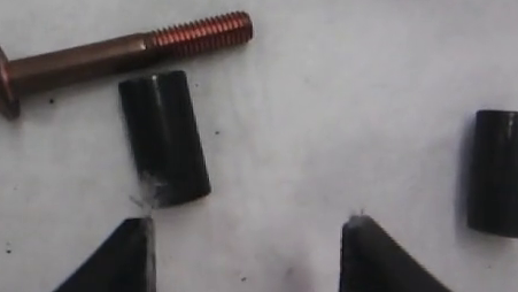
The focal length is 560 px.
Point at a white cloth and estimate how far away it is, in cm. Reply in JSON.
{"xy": [255, 1], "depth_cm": 16.4}
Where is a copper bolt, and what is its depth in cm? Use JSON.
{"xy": [95, 62], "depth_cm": 14.9}
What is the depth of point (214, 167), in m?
0.162
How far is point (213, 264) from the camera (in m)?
0.161
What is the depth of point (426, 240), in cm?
16.9
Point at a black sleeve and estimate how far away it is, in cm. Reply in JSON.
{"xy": [164, 139], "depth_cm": 14.5}
